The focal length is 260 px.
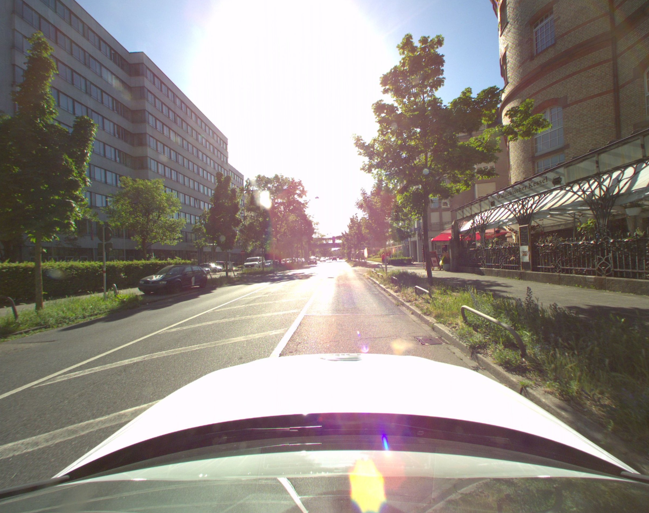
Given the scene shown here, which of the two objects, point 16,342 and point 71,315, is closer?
point 16,342

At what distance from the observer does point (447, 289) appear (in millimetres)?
8068

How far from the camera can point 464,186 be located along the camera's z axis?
8.80 meters

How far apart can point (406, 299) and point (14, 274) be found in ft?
50.2

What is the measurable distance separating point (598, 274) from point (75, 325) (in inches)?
590

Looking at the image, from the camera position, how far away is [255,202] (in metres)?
34.9

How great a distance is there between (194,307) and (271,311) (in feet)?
11.8

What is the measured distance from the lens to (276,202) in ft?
125

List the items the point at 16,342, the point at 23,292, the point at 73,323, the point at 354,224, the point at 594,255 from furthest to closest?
1. the point at 354,224
2. the point at 23,292
3. the point at 73,323
4. the point at 594,255
5. the point at 16,342

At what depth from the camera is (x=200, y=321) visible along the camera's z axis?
22.6ft

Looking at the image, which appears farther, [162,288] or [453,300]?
[162,288]

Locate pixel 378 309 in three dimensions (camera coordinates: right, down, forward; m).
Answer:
(1.57, 1.52, 7.47)

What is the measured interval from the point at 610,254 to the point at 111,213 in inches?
1352

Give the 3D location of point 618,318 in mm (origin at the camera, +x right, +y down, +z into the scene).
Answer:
(4147, 860, 3475)

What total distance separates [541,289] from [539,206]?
3937mm

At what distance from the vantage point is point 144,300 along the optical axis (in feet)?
38.1

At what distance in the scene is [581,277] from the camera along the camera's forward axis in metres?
7.16

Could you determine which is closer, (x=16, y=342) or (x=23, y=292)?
(x=16, y=342)

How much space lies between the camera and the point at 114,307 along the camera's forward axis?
9.91 metres

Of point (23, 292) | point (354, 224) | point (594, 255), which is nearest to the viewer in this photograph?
point (594, 255)

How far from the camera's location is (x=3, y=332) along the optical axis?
6.98 meters

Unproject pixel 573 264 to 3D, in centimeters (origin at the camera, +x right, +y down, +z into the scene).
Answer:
(756, 25, 754)

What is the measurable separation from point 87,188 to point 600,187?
1561cm
